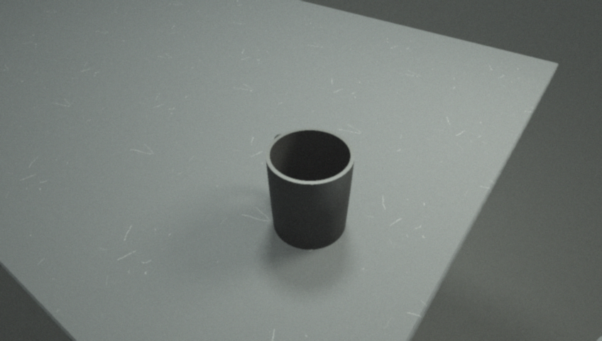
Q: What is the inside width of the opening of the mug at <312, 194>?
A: Approx. 0.079 metres.
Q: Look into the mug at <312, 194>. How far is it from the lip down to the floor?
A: Approx. 0.095 metres.
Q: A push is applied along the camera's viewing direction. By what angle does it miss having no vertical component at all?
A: Approx. 41°.
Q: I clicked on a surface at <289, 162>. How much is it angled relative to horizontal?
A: Approx. 89°.
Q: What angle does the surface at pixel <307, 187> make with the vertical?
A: Approx. 1°.
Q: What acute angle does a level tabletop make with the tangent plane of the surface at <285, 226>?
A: Approx. 88°.
